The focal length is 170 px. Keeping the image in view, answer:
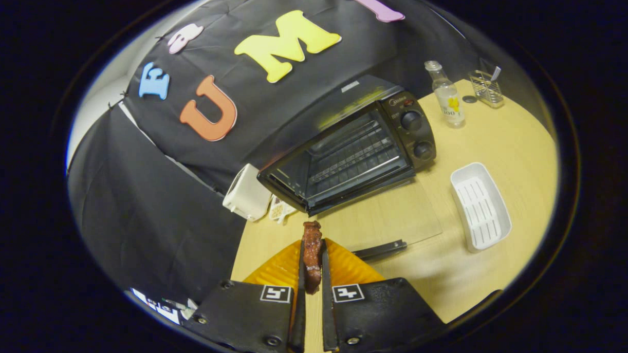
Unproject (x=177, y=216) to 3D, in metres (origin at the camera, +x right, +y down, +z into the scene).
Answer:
(-0.686, 0.224, 0.588)

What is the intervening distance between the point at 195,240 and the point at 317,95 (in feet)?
3.137

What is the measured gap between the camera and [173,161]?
0.727 m

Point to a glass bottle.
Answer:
(446, 95)

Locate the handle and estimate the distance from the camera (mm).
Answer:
(378, 250), 223 mm

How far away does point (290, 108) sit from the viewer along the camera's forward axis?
58.6 centimetres

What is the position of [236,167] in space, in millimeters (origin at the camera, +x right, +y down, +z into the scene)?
(-403, -56, 793)

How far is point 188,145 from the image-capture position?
0.694m

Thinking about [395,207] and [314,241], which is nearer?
[314,241]

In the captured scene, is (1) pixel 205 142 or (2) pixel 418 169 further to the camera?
(1) pixel 205 142

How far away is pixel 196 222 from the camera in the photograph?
668 millimetres

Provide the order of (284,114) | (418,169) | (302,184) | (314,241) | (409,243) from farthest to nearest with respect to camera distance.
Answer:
1. (284,114)
2. (302,184)
3. (418,169)
4. (409,243)
5. (314,241)

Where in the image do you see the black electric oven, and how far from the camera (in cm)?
[350,160], 42.6 cm

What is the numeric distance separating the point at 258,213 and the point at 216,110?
0.539 m

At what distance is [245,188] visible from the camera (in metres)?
0.578

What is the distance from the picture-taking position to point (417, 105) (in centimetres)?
19.7

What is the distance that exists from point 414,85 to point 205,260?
1.388 meters

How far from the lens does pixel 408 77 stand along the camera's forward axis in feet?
1.446

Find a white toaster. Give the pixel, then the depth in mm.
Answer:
[246,199], 558 mm

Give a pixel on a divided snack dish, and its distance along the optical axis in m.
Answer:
(280, 210), 0.539 m

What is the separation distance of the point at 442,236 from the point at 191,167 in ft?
3.840

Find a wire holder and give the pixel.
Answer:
(486,88)

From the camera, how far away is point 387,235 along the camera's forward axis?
0.267m
